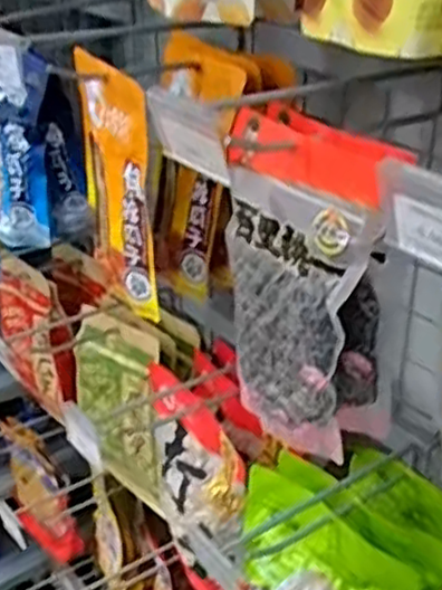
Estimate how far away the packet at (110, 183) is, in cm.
70.1
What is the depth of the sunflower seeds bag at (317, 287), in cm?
54.8
